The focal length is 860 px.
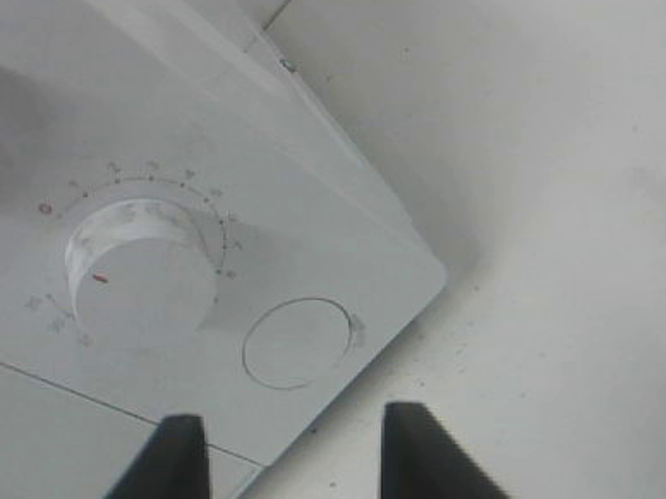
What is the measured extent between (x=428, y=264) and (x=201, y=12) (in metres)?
0.116

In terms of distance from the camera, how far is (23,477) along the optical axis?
9.76 inches

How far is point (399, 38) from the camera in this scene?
388mm

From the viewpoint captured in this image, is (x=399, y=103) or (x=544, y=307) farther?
(x=399, y=103)

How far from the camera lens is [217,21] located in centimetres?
30.5

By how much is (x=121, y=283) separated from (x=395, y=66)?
0.691ft

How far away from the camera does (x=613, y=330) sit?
0.819 ft

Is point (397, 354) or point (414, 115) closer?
point (397, 354)

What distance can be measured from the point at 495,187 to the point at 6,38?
18.0 cm

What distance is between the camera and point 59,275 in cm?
21.4

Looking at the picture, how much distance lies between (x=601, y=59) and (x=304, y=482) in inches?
7.04

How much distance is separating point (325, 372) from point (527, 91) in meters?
0.131

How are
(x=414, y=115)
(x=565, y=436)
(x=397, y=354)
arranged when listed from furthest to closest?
(x=414, y=115), (x=397, y=354), (x=565, y=436)

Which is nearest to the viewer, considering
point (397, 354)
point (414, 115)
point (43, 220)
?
point (43, 220)

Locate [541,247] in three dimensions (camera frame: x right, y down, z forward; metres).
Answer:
(0.066, -0.001, 0.280)

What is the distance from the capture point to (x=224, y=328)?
0.244 meters

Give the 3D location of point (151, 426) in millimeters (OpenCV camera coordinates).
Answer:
(-54, 53, 254)

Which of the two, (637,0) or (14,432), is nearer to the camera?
(14,432)

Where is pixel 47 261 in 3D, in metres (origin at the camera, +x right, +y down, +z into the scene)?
(-0.072, 0.003, 0.211)

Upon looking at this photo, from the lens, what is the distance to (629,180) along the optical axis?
0.889 feet

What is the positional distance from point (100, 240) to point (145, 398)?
0.064m

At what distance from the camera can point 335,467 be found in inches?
11.51

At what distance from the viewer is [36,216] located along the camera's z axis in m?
0.204
